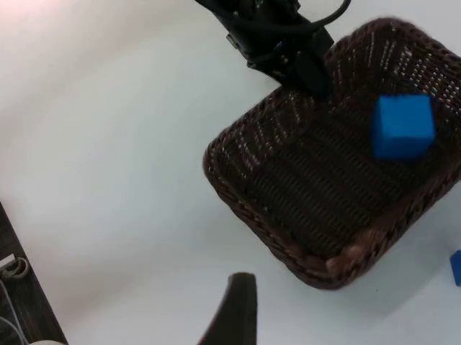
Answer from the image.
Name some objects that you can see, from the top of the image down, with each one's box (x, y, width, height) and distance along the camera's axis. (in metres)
brown wicker basket: [204, 19, 257, 270]; 0.502 m
blue cube: [372, 95, 64, 65]; 0.451 m
blue cube: [450, 250, 11, 36]; 0.439 m

